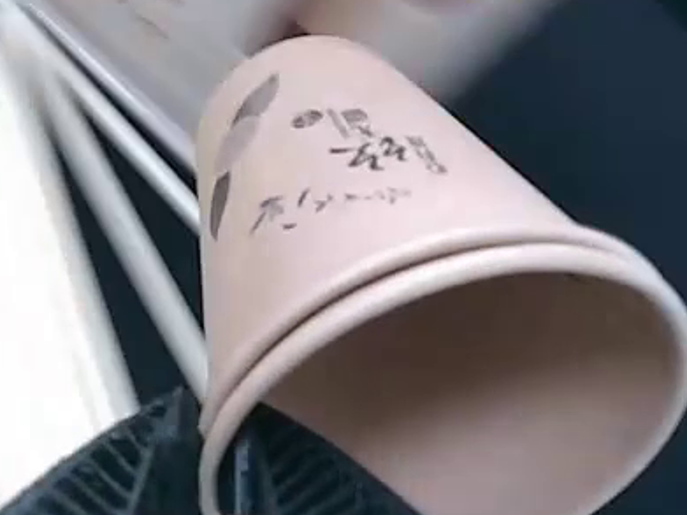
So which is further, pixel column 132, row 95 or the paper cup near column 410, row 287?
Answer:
Probably pixel column 132, row 95.
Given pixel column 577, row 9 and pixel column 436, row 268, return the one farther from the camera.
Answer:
Pixel column 577, row 9 is deeper.
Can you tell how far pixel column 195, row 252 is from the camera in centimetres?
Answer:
Roughly 25.0 cm.
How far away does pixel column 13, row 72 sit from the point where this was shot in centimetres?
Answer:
That's 23.7 cm.
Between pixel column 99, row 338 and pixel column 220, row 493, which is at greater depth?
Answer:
The farther one is pixel column 99, row 338.
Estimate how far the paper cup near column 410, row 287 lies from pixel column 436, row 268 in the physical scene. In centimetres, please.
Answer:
Just about 0.4 cm.
